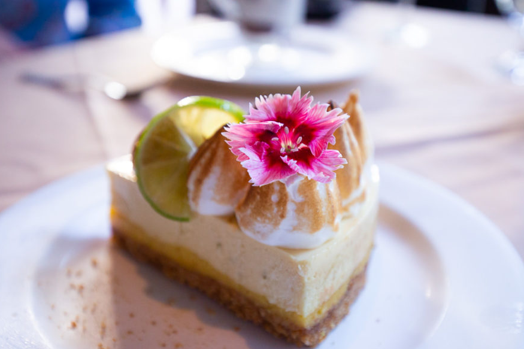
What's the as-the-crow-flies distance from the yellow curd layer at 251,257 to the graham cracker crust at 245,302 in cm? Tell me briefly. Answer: That's roughly 1.7 cm.
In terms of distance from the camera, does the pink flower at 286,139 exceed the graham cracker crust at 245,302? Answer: No
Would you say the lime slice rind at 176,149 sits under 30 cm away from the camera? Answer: Yes
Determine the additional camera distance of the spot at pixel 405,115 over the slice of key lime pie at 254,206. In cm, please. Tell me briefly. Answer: 13.2 cm, approximately.
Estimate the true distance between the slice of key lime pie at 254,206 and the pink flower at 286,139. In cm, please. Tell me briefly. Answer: About 2.8 cm, straight-line.
